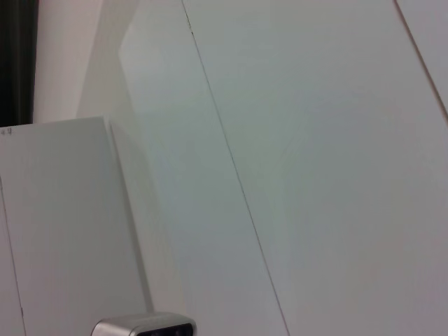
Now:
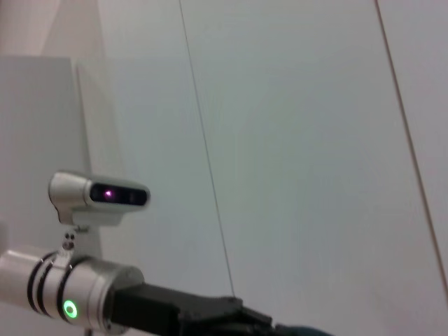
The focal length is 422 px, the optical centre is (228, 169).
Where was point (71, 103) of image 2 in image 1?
[109, 159]
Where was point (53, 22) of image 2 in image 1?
[83, 84]
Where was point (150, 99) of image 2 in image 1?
[182, 145]
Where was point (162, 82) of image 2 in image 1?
[191, 126]
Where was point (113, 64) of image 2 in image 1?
[142, 115]
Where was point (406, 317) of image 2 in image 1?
out of view
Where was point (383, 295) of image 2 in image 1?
out of view
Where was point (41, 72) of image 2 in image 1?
[77, 134]
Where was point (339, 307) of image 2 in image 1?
out of view
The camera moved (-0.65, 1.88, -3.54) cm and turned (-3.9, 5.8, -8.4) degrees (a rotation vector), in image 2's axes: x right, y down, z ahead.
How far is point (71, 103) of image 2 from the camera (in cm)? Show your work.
Match in image 1: (109, 159)
Lens distortion: small
Without the rotation = (109, 159) rotated by (3.9, -5.8, 8.4) degrees = (66, 108)
Disparity in x = 66 - 71 = -5 px, too small to triangulate
Depth by eye ≈ 136.6 cm
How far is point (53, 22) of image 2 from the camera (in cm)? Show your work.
Match in image 1: (83, 84)
Lens distortion: small
Without the rotation = (83, 84) rotated by (3.9, -5.8, 8.4) degrees = (48, 25)
Disparity in x = 48 - 53 = -5 px, too small to triangulate
Depth by eye ≈ 149.7 cm
